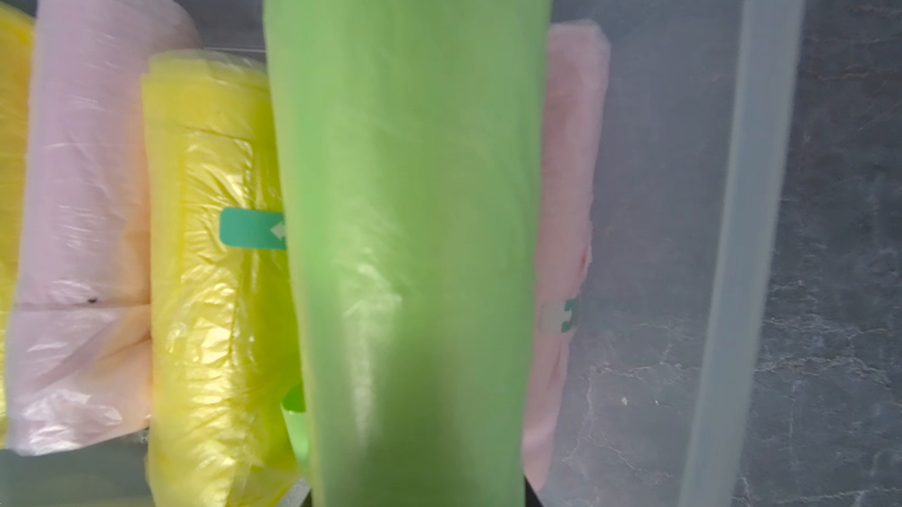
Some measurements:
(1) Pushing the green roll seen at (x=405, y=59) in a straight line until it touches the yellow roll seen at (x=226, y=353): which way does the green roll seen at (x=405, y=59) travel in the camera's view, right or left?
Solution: Left
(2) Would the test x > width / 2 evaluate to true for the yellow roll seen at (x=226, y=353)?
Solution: No
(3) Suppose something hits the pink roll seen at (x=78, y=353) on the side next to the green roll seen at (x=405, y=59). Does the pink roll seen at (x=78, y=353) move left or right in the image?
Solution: Left
